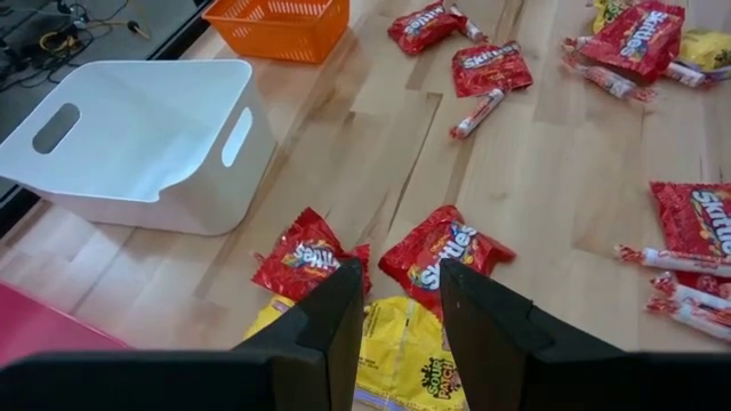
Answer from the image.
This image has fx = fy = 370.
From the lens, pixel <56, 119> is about 34.8 cm away.
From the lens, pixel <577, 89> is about 35.1 cm away.
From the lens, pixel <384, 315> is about 24.6 cm away.
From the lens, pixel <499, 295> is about 7.9 cm away.
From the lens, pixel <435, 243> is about 27.4 cm away.
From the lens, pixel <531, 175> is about 30.6 cm away.
